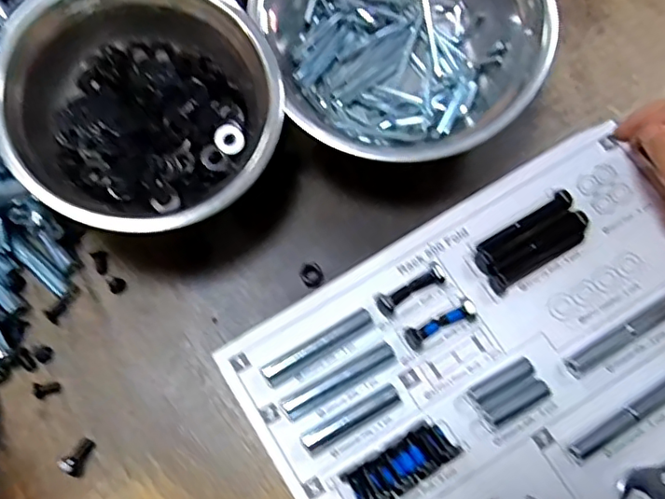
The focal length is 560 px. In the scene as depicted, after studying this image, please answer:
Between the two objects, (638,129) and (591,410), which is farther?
(638,129)

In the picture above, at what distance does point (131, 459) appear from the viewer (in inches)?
15.21

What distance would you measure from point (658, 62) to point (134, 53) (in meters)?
0.439

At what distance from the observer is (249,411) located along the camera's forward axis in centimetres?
39.4

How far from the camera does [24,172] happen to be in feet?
1.165

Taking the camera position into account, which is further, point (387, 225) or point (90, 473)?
point (387, 225)

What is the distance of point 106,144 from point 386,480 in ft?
1.030

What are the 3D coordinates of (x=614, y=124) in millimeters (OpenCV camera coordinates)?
(226, -99, 482)

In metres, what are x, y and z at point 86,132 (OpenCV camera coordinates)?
(-0.181, -0.085, 0.415)

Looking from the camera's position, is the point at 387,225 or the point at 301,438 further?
the point at 387,225

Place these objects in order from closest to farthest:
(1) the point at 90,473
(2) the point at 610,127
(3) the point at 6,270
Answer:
(1) the point at 90,473 → (3) the point at 6,270 → (2) the point at 610,127

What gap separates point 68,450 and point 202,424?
0.098m

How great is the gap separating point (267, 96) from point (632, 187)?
29.4 centimetres

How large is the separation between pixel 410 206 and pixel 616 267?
161 millimetres

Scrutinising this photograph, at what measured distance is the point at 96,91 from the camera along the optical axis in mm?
431

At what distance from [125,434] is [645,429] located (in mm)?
371

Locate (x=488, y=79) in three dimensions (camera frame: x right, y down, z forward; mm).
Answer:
(125, -136, 484)

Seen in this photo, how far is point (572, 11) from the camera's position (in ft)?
1.736

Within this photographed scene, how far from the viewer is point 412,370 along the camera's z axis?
41.0cm

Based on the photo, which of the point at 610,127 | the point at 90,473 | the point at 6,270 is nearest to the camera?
the point at 90,473

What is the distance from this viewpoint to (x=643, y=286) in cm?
43.7

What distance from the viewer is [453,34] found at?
487mm

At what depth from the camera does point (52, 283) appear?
1.370ft
